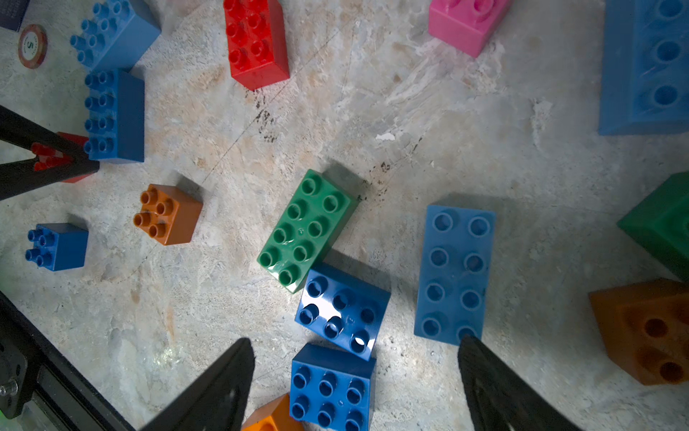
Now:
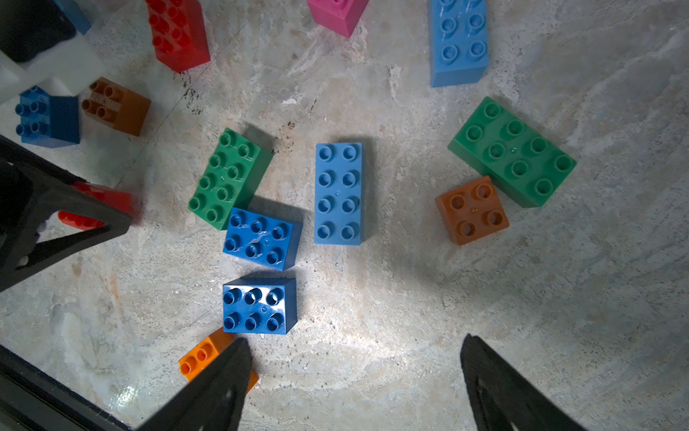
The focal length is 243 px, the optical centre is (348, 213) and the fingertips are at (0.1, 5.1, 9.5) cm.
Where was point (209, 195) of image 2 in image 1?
[283, 250]
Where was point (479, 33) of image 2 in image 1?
out of view
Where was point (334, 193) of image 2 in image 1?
[451, 277]
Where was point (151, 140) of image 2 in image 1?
[217, 167]
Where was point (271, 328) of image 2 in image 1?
[350, 428]
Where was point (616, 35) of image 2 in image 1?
out of view
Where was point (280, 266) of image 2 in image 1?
[366, 356]
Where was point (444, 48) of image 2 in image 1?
[657, 88]
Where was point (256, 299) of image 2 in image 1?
[333, 389]
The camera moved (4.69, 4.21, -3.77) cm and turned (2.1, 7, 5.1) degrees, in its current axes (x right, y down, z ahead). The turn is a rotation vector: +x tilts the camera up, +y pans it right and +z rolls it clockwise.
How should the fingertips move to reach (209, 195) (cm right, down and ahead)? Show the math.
Same point in image 1: (283, 250)
Lens distortion: small
Corrected for the turn = (283, 250) rotated by (-2.1, -7, -5.1) degrees = (254, 268)
Parallax in y = 268 - 195 = 73 px
Pixels from centre = 268 - 213 = 55 px
Depth = (focal length · move down - pixels from centre · move ahead) / parallax = (243 · 4.21 - 55 · (-3.77)) / 73 = (1023.03 - (-207.35)) / 73 = 1230.38 / 73 = 16.9 cm
Right of the camera ≈ -9.8 cm
Down from the camera ≈ -1.1 cm
From the fingertips = (right, down, depth) - fingertips = (-9.8, -1.1, 16.9) - (0.1, 5.1, 9.5) = (-9.9, -6.2, 7.4) cm
Between the fingers? no
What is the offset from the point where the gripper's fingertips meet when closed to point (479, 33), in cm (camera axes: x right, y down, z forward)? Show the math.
Same point in image 1: out of view, so can't triangulate
Depth by eye ≈ 15.2 cm
Right of the camera ≈ 8.2 cm
Down from the camera ≈ -10.5 cm
From the fingertips = (right, down, depth) - fingertips = (8.2, -10.5, 15.2) - (0.1, 5.1, 9.5) = (8.1, -15.6, 5.7) cm
Between the fingers? no
